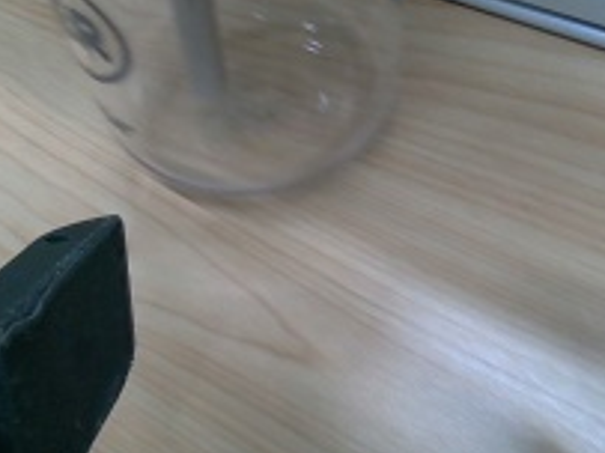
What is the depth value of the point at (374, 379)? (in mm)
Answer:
I'd estimate 128 millimeters.
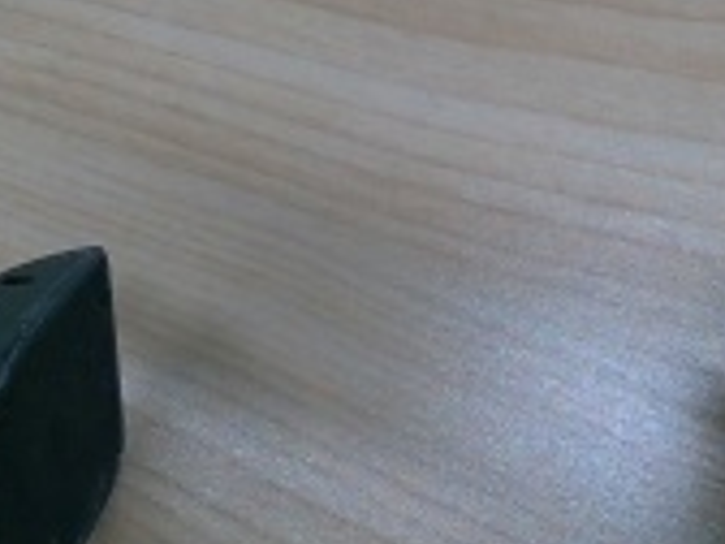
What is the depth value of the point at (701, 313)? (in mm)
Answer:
I'd estimate 113 millimeters.
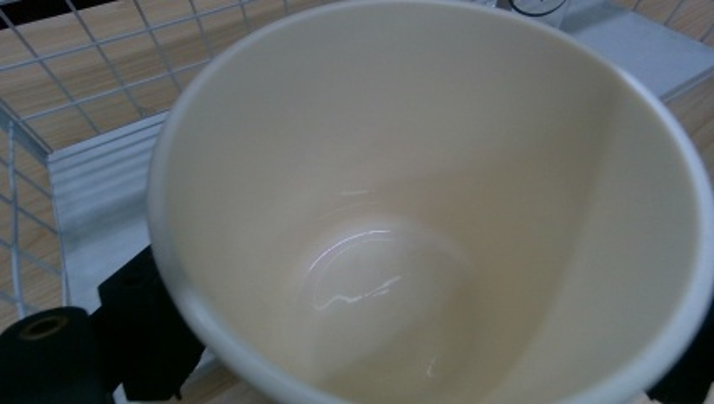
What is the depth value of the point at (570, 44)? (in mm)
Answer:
I'd estimate 85 millimeters.
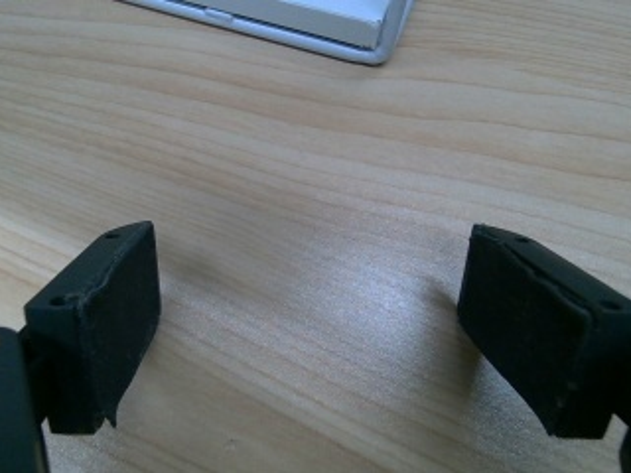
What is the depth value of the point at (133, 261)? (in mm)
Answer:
I'd estimate 76 millimeters.
